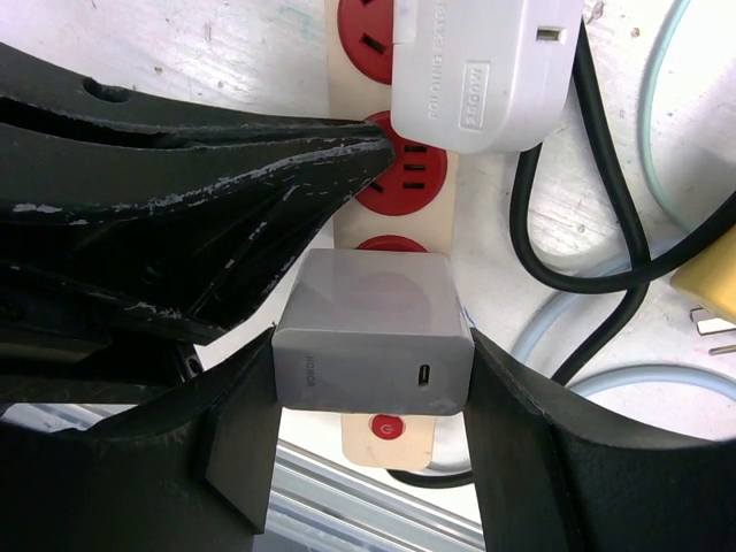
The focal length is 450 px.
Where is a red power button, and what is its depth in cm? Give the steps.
Pixel: (386, 428)
Edges: (372, 427), (404, 427)
Apparent size = 404 - 372 = 32 px
Actual size ≈ 1.4 cm
Depth = focal length × actual size / apparent size = 450 × 1.4 / 32 = 19.7 cm
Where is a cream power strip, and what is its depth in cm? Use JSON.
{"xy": [405, 212], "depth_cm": 16.1}
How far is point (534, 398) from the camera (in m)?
0.088
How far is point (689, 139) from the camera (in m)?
0.163
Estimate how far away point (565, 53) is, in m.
0.097
